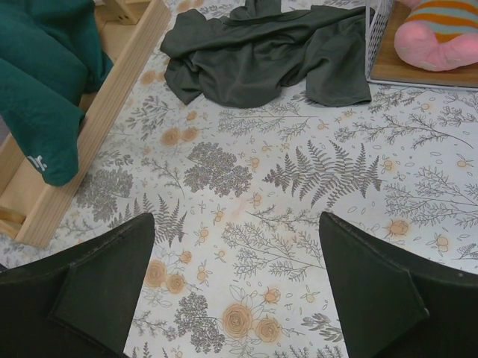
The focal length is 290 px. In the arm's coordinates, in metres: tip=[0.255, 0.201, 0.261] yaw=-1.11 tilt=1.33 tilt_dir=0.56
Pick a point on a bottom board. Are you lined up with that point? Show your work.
Bottom board: pixel (389, 67)
Spot straight below the gripper: (315, 277)
Gap right in the image ~ 0.136 m
Gap up in the image ~ 0.272 m
Image right, in the arm's axes = (cos(yaw), sin(yaw)) = (cos(-1.11), sin(-1.11)) = (0.445, -0.896)
Image up, in the arm's axes = (-sin(yaw), cos(yaw)) = (0.896, 0.445)
Move = gap right * image right + gap up * image up = 0.136 * (0.445, -0.896) + 0.272 * (0.896, 0.445) = (0.304, -0.001) m
New position = tip + move = (0.255, 0.201) + (0.304, -0.001) = (0.559, 0.200) m
Length of the move = sqrt(0.304**2 + (-0.001)**2) = 0.304 m
Lined up (within 0.02 m)? 0.304 >= 0.02, so no
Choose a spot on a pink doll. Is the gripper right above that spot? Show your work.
Pink doll: pixel (437, 37)
Spot straight below the gripper: (315, 277)
Gap right in the image ~ 0.178 m
Gap up in the image ~ 0.246 m
Image right, in the arm's axes = (cos(yaw), sin(yaw)) = (cos(-1.11), sin(-1.11)) = (0.445, -0.896)
Image up, in the arm's axes = (-sin(yaw), cos(yaw)) = (0.896, 0.445)
Move = gap right * image right + gap up * image up = 0.178 * (0.445, -0.896) + 0.246 * (0.896, 0.445) = (0.300, -0.050) m
New position = tip + move = (0.255, 0.201) + (0.300, -0.050) = (0.555, 0.151) m
Length of the move = sqrt(0.300**2 + (-0.050)**2) = 0.304 m
Lined up (within 0.02 m)? 0.304 >= 0.02, so no
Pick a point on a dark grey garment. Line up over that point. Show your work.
Dark grey garment: pixel (236, 59)
Spot straight below the gripper: (315, 277)
Gap right in the image ~ -0.089 m
Gap up in the image ~ 0.362 m
Image right, in the arm's axes = (cos(yaw), sin(yaw)) = (cos(-1.11), sin(-1.11)) = (0.445, -0.896)
Image up, in the arm's axes = (-sin(yaw), cos(yaw)) = (0.896, 0.445)
Move = gap right * image right + gap up * image up = -0.089 * (0.445, -0.896) + 0.362 * (0.896, 0.445) = (0.285, 0.241) m
New position = tip + move = (0.255, 0.201) + (0.285, 0.241) = (0.540, 0.442) m
Length of the move = sqrt(0.285**2 + 0.241**2) = 0.373 m
Already lined up (within 0.02 m)? 0.373 >= 0.02, so no
